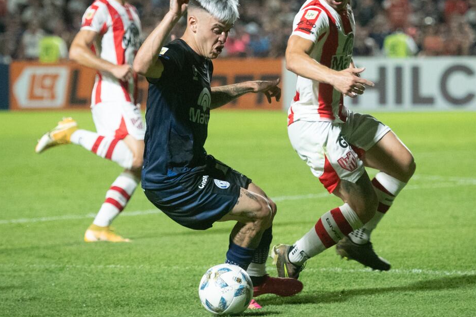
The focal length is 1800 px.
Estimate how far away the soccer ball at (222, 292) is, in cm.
938.3
